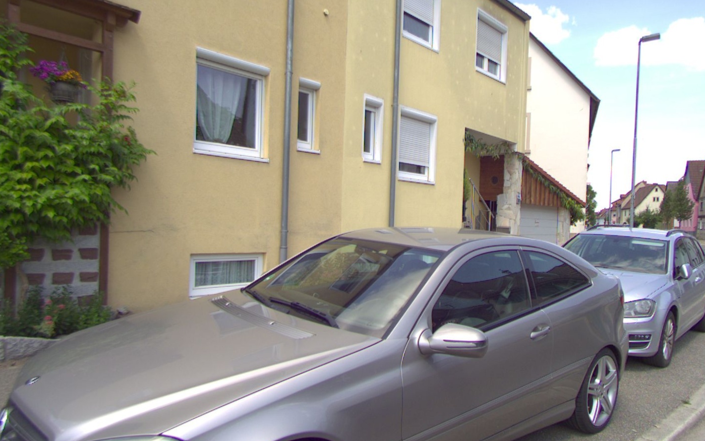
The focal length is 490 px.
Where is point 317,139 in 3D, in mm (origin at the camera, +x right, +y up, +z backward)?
(-583, 1294, -8234)

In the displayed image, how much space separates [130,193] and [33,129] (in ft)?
4.21

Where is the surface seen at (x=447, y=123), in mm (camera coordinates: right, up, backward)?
(2096, 2048, -10768)

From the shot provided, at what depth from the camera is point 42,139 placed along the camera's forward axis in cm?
492

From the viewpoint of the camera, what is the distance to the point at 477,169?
14.4 m

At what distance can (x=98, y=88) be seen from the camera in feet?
17.6

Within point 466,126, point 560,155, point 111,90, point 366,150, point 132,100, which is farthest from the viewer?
point 560,155

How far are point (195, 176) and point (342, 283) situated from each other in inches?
144

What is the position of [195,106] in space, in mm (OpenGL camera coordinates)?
(-2120, 1477, -6759)

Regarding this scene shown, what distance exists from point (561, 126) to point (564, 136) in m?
0.45

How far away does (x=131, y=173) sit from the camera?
20.0 ft

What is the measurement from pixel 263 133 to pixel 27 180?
3.32 m

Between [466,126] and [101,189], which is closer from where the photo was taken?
[101,189]

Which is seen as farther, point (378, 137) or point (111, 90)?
point (378, 137)

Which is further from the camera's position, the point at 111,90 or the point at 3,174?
the point at 111,90

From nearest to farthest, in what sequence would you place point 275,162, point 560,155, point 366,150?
point 275,162
point 366,150
point 560,155

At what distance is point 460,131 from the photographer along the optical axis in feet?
36.6

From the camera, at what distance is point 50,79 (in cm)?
529

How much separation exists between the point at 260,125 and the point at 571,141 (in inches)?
734

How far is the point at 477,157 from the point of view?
1438 cm

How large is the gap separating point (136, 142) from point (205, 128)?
124 cm

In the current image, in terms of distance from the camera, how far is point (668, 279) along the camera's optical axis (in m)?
5.49

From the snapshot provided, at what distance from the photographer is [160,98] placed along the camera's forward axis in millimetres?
6305
